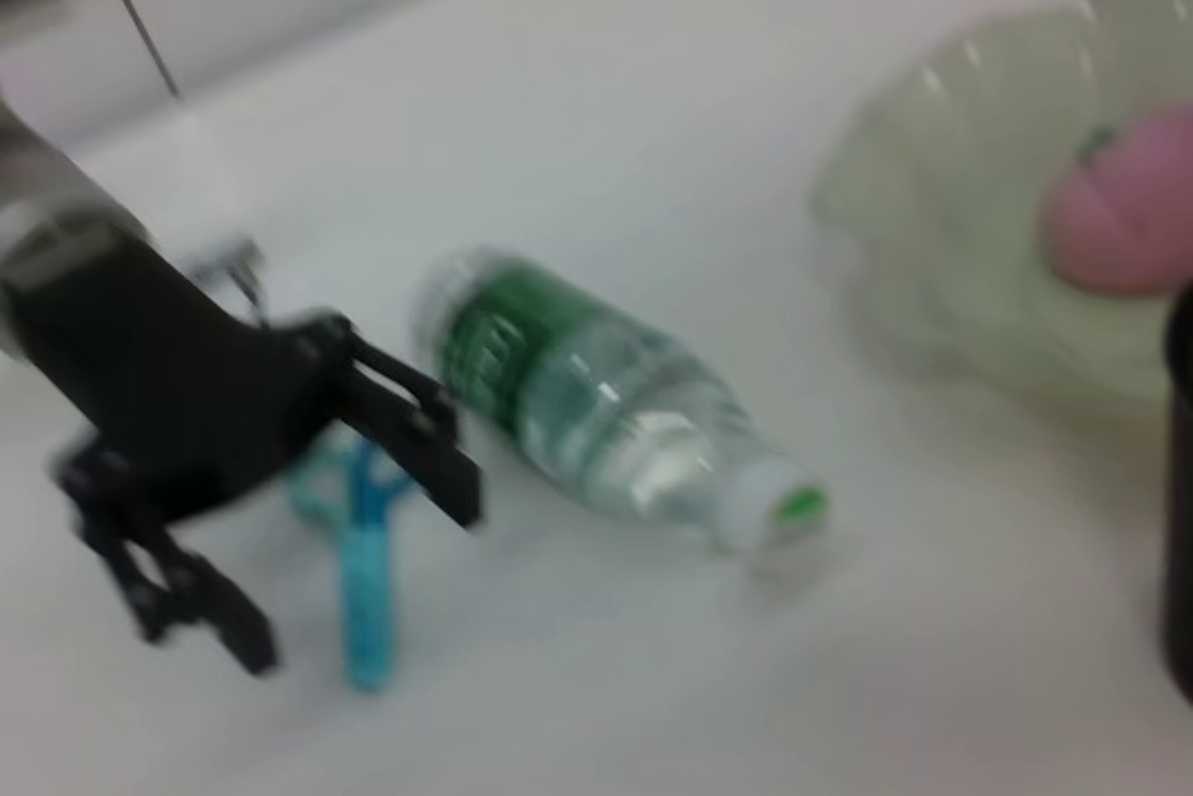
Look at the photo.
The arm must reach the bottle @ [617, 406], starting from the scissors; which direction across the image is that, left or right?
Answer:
Right
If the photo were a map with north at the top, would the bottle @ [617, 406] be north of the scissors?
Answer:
Yes
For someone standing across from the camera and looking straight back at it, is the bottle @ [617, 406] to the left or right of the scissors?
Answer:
Left
